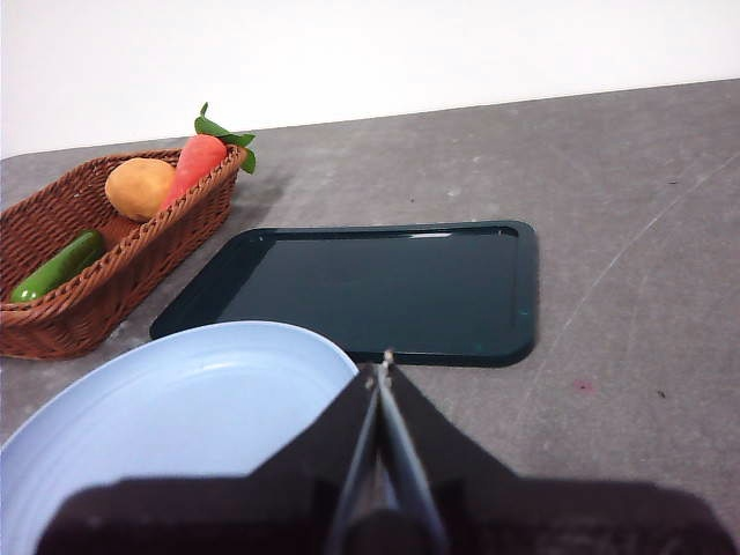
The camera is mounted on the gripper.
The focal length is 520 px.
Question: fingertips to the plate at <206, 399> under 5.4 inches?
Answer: No

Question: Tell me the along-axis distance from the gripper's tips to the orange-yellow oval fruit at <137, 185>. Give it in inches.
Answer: 14.7

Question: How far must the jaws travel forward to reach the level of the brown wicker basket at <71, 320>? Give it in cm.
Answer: 18.5

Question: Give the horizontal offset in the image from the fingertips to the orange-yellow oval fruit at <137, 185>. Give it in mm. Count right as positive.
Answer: -226

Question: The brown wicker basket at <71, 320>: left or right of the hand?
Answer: left

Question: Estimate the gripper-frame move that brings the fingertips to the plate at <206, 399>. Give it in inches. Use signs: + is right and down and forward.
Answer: (-4.0, 4.3, 5.9)

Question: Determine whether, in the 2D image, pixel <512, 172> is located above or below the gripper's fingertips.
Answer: Above

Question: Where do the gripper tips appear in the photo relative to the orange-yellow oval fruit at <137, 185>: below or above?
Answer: Below

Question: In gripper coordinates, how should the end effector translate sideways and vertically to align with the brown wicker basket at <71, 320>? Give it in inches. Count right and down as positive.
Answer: (-7.7, 2.9)

